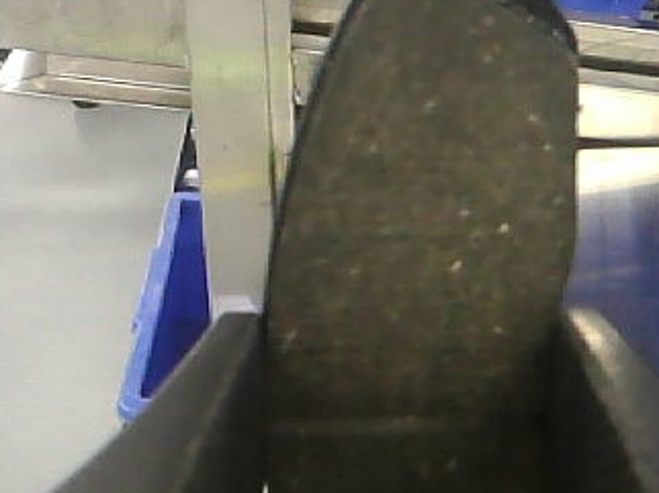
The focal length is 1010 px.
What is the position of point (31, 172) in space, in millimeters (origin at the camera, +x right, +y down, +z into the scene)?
(-638, -162, 2235)

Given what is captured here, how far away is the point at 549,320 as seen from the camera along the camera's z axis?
12.0cm

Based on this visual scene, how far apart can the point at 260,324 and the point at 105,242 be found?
1934mm

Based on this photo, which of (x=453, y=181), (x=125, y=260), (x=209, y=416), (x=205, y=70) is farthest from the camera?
(x=125, y=260)

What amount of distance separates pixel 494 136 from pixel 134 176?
7.034 feet

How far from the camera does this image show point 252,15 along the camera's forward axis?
0.606m

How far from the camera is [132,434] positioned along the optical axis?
9.2 centimetres

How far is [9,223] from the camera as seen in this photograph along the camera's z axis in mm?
2070

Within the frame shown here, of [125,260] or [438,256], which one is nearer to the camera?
[438,256]

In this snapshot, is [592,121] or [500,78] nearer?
[500,78]

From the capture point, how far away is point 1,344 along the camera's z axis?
69.20 inches

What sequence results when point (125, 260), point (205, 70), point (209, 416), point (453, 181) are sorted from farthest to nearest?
point (125, 260) → point (205, 70) → point (453, 181) → point (209, 416)

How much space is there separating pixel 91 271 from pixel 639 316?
5.039 feet

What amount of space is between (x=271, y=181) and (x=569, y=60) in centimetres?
54.8

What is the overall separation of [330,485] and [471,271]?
1.13 inches

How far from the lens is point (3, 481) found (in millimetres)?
1508

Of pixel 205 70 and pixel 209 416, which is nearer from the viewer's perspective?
pixel 209 416

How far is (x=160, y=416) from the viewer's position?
9.5 centimetres

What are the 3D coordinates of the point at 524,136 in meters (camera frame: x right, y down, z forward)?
(0.022, -0.012, 0.113)

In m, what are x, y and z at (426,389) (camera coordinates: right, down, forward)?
(0.011, 0.016, 0.118)

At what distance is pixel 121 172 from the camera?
2.226 m

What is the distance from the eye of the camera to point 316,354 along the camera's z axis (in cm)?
11.4

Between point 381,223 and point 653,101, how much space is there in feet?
1.965
